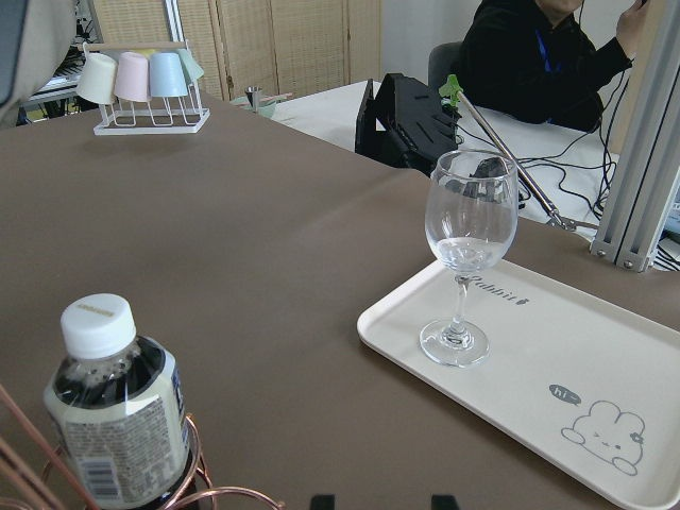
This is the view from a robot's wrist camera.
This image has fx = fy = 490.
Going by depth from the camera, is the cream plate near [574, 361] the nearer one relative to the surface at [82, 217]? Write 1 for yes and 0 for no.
1

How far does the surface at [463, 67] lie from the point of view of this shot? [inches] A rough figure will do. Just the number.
59

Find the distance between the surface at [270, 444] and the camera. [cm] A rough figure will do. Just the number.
41

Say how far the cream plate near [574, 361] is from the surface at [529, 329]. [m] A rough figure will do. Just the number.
0.05

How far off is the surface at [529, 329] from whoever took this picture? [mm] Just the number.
516

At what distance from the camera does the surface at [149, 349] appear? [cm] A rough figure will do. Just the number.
25

